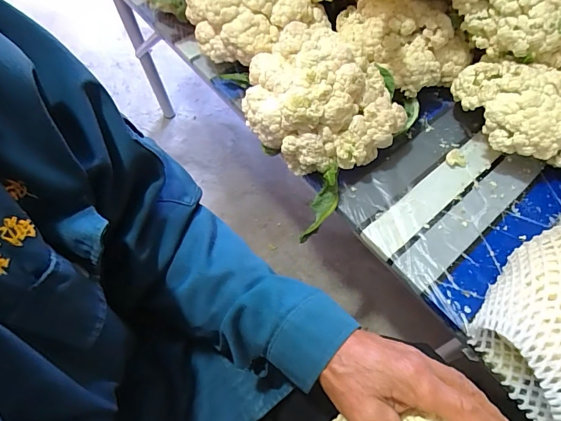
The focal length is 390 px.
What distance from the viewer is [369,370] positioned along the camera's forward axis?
0.909 feet

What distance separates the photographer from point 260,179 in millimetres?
1021

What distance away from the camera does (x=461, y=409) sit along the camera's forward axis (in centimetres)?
26.0

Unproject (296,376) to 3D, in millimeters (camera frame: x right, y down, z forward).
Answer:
(15, 129, 309)

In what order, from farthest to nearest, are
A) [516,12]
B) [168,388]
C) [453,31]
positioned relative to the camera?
1. [453,31]
2. [516,12]
3. [168,388]

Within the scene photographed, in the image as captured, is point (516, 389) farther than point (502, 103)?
No

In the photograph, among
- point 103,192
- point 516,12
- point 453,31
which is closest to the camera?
point 103,192

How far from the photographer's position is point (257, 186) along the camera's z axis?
1001mm

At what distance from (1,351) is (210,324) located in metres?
0.158

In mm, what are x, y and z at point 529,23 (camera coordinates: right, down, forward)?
(293, -219, 425)

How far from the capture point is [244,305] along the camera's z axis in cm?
31.6

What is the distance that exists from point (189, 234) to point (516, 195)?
43.2cm

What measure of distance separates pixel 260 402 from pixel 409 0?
1.699 feet

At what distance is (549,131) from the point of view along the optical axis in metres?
0.435

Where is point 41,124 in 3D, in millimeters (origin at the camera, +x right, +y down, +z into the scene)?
(-134, -49, 243)

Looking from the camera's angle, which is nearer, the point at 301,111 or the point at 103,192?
the point at 103,192

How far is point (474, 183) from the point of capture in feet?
1.695

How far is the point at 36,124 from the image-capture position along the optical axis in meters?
0.242

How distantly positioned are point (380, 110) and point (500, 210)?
0.213 metres

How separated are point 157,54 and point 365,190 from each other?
2.912ft

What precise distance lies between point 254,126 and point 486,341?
1.253 feet

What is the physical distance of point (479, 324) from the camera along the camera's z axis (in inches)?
15.14
